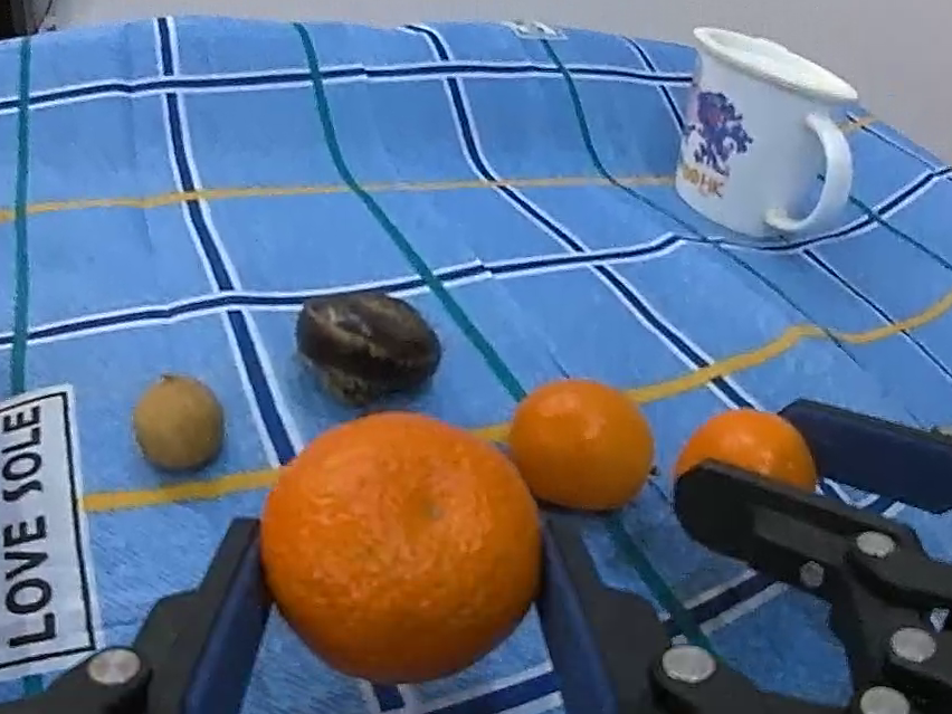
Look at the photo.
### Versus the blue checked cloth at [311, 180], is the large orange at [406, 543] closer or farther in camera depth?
closer

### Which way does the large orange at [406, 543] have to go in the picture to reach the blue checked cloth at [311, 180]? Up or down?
up

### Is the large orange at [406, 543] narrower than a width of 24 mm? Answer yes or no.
no

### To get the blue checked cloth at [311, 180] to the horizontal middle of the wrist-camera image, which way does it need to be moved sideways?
right

